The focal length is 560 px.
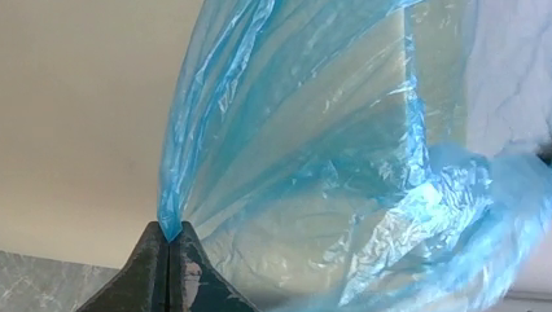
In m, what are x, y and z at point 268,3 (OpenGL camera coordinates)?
(-0.003, 0.042, -0.155)

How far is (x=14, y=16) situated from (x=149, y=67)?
2.94 inches

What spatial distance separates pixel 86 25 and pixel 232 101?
0.295 ft

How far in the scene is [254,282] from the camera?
145 mm

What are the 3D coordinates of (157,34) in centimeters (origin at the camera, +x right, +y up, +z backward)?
(-4.2, 4.3, -19.2)

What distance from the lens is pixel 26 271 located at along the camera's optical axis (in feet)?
1.16

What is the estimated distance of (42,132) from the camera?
7.91 inches

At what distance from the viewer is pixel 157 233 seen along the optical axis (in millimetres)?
127

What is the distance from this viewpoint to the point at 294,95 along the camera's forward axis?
151 millimetres

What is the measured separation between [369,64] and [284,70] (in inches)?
0.86

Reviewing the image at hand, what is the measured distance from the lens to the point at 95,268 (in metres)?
0.42

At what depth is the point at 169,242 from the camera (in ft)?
0.40

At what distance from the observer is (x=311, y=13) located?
0.15m

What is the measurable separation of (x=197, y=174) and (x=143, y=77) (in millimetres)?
61

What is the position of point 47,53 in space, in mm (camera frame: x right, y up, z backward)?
(-89, 40, -207)

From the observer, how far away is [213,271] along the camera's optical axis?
0.342 feet
